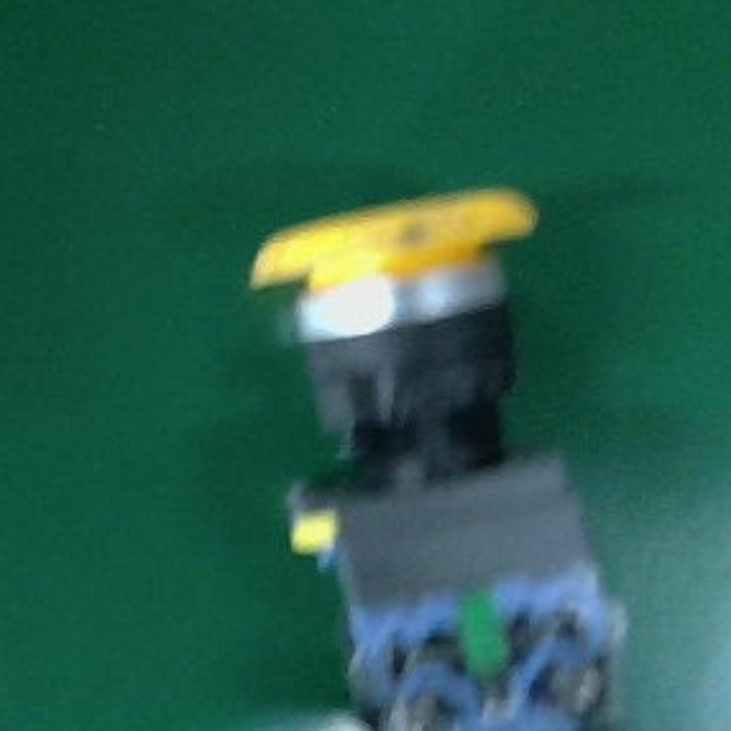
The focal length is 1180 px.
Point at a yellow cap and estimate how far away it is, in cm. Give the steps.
Position in the image: (443, 231)
Edges: (253, 267), (535, 216)
Apparent size = sqrt((535 - 253)^2 + (267 - 216)^2) = 287 px
True size: about 4.1 cm
Depth = focal length * true size / apparent size = 1180 * 4.1 / 287 = 16.9 cm
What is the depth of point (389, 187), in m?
0.174
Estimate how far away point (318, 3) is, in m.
0.172
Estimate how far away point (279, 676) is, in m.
0.181
